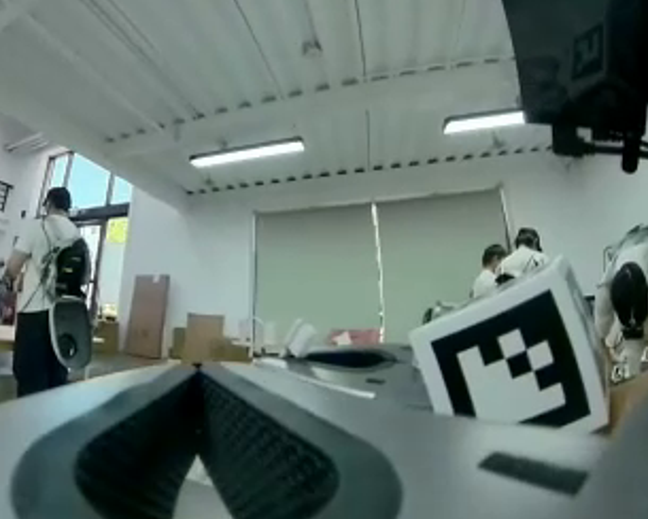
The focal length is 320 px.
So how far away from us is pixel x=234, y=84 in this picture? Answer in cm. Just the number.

221

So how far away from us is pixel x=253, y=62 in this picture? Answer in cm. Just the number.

201

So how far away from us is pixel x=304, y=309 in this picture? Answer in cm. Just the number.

349

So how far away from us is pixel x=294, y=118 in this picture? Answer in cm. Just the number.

242

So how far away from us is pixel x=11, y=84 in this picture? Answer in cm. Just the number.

149

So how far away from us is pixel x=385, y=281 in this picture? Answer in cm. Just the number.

351

